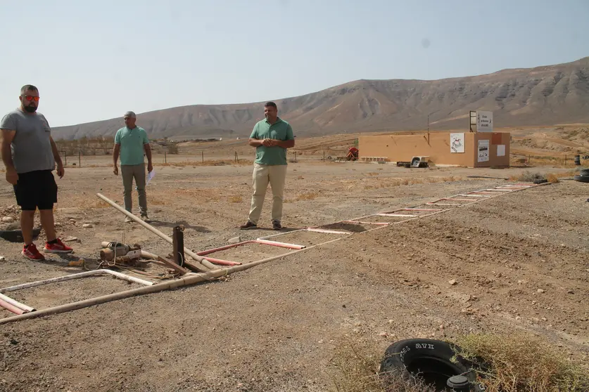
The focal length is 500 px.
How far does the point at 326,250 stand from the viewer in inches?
240

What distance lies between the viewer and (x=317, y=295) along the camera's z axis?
4602 mm

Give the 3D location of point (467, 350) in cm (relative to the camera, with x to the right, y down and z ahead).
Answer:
(110, 99, 319)

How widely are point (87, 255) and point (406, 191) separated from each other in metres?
10.1

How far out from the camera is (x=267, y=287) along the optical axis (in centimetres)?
480

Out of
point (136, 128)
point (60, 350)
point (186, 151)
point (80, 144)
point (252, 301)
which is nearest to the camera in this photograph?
point (60, 350)

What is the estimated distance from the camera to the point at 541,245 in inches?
274

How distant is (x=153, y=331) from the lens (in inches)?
145

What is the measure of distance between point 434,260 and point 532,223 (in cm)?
357

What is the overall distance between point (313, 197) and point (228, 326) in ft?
30.4

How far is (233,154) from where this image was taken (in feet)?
204

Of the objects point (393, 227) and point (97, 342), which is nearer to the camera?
point (97, 342)

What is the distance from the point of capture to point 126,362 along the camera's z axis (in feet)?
10.5

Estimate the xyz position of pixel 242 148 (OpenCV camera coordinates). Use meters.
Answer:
(-7.92, -7.23, 76.38)

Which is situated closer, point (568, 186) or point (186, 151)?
point (568, 186)

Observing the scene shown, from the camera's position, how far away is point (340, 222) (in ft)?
26.7

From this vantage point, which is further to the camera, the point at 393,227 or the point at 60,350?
the point at 393,227

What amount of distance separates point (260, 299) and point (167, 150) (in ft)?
203

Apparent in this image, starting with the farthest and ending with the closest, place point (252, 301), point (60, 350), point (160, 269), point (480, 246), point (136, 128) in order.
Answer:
point (136, 128), point (480, 246), point (160, 269), point (252, 301), point (60, 350)

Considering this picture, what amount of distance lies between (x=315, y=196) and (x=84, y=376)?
10518 millimetres

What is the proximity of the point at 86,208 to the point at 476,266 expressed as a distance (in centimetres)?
778

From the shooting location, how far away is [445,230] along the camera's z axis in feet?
24.3

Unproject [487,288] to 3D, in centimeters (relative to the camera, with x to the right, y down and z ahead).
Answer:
(197, 95, 514)
